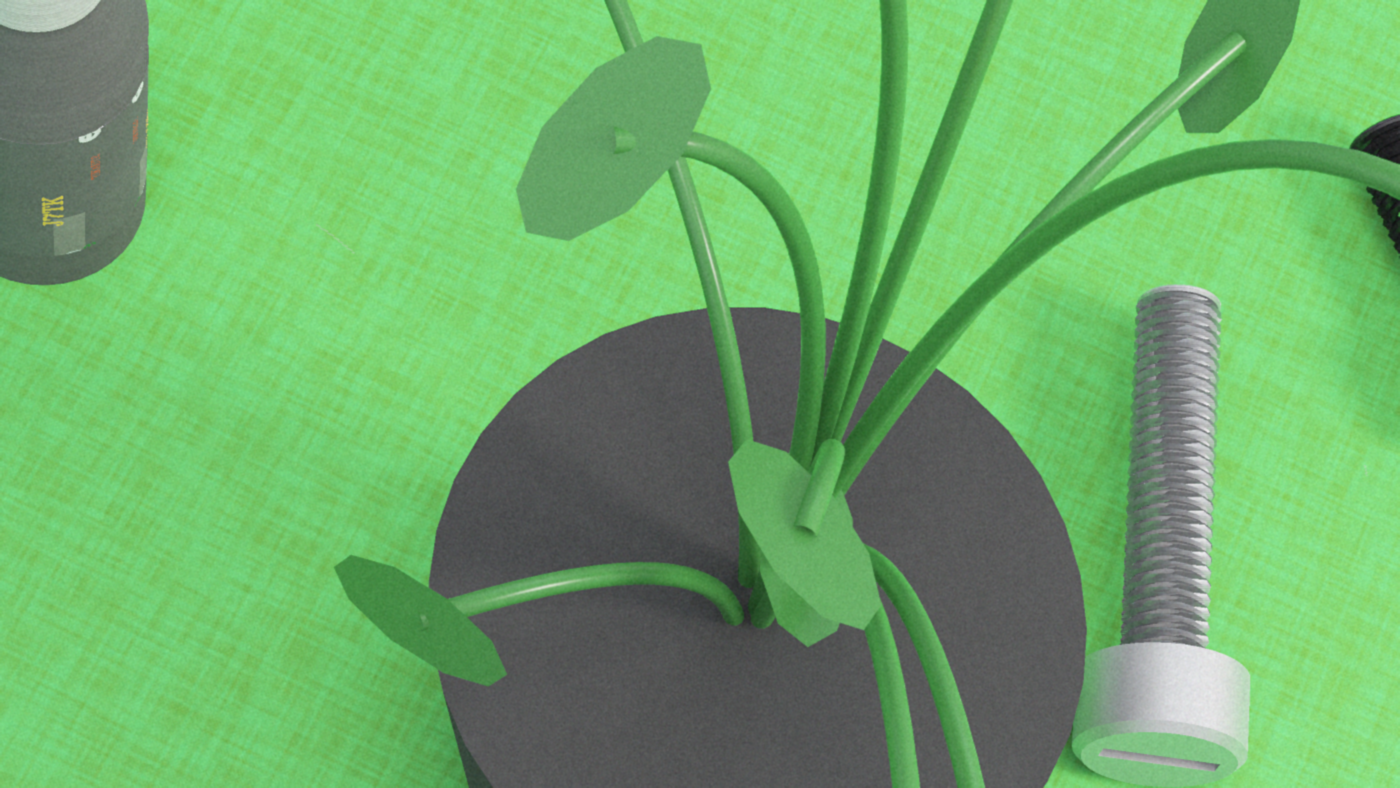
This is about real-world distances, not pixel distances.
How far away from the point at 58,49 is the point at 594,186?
266mm

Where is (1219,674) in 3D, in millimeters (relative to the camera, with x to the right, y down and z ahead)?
(112, 60, 817)

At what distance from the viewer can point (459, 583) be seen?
0.72 meters

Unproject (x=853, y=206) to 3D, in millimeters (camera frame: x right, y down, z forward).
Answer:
(36, -44, 893)

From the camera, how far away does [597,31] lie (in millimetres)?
903

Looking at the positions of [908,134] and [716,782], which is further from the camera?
[908,134]

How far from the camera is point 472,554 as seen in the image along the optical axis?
72.0 cm

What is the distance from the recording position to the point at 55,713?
814 millimetres

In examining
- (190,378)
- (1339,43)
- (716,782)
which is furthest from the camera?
(1339,43)

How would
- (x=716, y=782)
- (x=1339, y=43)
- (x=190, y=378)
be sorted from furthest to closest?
(x=1339, y=43), (x=190, y=378), (x=716, y=782)

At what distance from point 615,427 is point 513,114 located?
17.4cm

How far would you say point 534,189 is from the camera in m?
0.54

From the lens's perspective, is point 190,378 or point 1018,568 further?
point 190,378

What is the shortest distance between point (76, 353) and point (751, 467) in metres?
0.30

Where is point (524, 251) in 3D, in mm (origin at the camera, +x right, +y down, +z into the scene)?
(-40, -33, 876)

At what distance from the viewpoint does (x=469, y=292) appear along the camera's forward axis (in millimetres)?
869

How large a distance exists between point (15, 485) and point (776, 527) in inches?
11.90

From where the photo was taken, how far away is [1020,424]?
875 mm

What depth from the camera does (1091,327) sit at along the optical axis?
0.89 metres

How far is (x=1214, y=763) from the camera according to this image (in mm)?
829

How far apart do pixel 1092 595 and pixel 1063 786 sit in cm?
4.7
